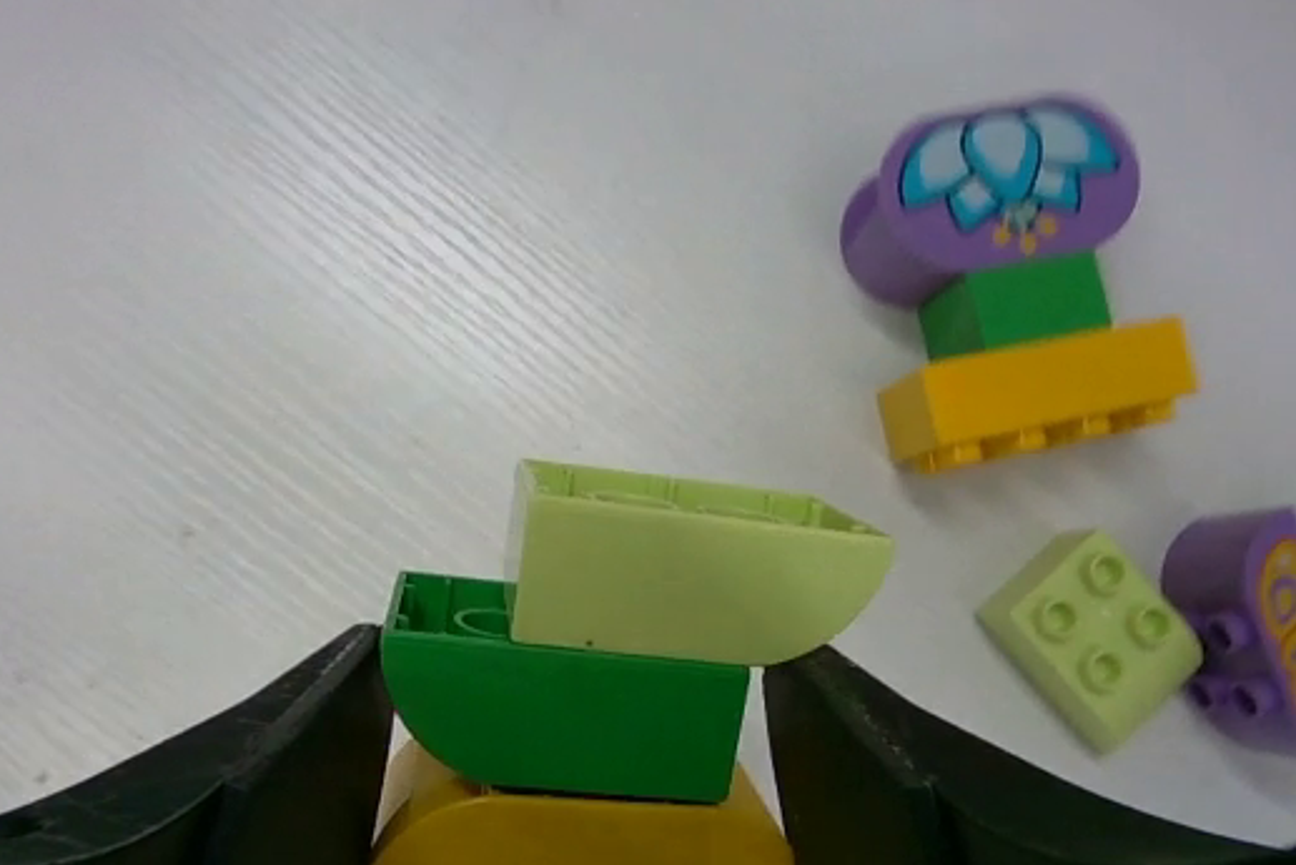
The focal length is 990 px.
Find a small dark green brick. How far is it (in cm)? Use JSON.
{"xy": [1039, 299], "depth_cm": 22.5}
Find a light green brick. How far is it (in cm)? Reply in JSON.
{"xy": [1089, 628], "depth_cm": 23.0}
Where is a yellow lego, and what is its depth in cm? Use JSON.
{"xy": [998, 402], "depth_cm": 22.3}
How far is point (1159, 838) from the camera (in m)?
0.069
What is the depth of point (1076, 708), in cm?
23.5
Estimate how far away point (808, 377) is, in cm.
25.4
